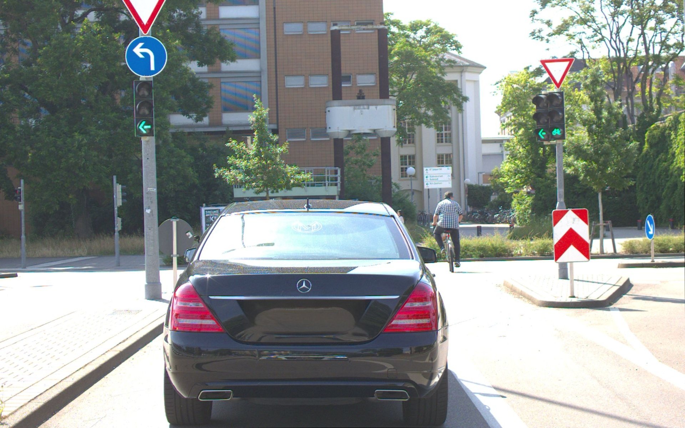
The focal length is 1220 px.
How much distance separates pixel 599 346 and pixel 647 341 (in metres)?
0.69

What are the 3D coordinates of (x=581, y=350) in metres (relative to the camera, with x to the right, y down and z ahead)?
(2.46, 1.42, 12.44)

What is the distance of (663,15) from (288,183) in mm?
31394

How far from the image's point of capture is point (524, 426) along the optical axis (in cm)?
829

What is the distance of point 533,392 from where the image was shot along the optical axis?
32.2 ft

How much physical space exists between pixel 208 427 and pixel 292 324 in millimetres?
958

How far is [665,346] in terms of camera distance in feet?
42.1

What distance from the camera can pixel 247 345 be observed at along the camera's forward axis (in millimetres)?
7154

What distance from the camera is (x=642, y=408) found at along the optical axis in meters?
9.08

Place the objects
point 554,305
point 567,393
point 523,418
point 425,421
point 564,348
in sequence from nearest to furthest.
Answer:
point 425,421
point 523,418
point 567,393
point 564,348
point 554,305

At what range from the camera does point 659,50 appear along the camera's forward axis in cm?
6979

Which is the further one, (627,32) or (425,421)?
(627,32)

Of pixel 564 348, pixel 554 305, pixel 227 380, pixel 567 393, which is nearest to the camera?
pixel 227 380

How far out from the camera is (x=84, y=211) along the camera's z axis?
61.0 m

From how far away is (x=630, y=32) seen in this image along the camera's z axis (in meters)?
70.6

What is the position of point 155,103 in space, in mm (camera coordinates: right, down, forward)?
(-8710, -4951, 57438)

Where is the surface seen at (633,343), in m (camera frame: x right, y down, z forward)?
(3.13, 1.42, 13.05)

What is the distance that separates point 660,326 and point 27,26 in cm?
5836

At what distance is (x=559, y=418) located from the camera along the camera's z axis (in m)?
8.58

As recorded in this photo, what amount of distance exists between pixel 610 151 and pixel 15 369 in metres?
34.9

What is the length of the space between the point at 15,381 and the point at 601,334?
22.9ft

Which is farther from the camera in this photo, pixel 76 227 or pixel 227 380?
pixel 76 227

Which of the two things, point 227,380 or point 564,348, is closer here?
point 227,380
